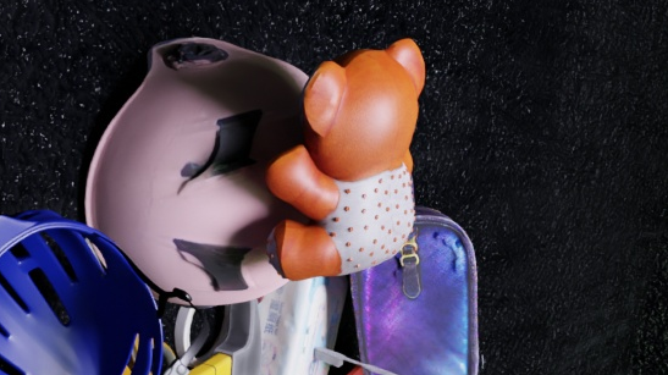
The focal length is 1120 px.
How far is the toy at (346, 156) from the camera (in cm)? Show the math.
Edge pixels: (352, 51), (332, 276)
Physical span ≈ 17.3 cm
Apparent span = √((352 − 332)² + (276 − 51)²) = 226 px
Depth = focal length × physical span ÷ apparent span = 1120 × 17.3 ÷ 226 = 85.7 cm
